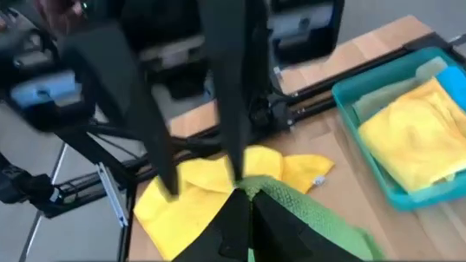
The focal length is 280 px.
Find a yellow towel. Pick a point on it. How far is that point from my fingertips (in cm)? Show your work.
Where the fingertips would meet: at (252, 204), depth ≈ 10.9 cm
Yellow towel: at (424, 139), depth ≈ 40.2 cm
Forward = object depth - fingertip depth = 40.2 - 10.9 = 29.3 cm
Right of the fingertips ≈ 27.6 cm
Down from the fingertips ≈ -4.3 cm
Distance = √(forward² + right² + down²) = √(29.3² + 27.6² + (-4.3)²) = 40.5 cm
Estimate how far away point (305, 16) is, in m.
0.16
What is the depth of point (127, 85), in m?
0.13
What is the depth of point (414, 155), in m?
0.40
